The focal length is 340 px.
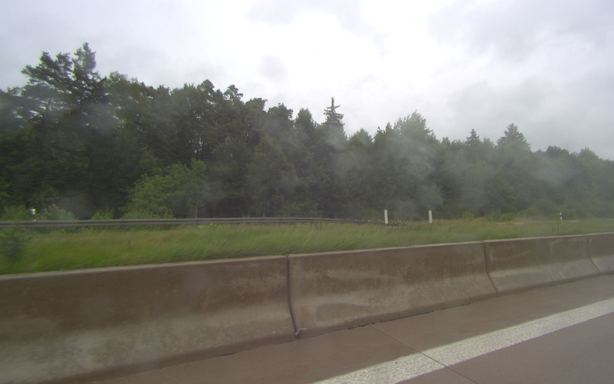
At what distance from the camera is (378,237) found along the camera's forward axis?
478 cm

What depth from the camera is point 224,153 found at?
4984 centimetres

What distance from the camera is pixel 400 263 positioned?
4581 millimetres

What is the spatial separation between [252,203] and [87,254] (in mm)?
46392

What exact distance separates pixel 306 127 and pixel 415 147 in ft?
65.1

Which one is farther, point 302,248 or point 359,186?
point 359,186

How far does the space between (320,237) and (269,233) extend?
0.73 metres

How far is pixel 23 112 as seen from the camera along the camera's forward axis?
44.3 meters

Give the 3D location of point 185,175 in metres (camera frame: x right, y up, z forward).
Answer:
(-15.86, 2.09, 44.84)

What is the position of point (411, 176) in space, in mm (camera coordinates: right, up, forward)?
(17953, 2659, 58485)

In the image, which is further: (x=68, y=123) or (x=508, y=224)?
(x=68, y=123)

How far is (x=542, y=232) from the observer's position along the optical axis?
6826 millimetres

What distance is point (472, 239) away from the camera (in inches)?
218

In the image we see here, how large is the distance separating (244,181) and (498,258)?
47.3 metres

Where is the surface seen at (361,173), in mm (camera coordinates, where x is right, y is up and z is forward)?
(9163, 2951, 57090)

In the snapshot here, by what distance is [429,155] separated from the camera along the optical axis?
6398 cm

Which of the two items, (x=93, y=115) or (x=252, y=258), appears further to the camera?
(x=93, y=115)

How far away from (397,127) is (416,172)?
357 inches

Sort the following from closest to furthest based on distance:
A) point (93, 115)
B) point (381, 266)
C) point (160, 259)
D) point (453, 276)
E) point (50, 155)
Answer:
point (160, 259), point (381, 266), point (453, 276), point (50, 155), point (93, 115)

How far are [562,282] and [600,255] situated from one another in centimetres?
226

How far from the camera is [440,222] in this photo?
24.3 feet

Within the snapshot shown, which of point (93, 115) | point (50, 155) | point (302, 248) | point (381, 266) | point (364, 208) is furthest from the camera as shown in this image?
point (364, 208)

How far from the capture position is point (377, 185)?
199 feet
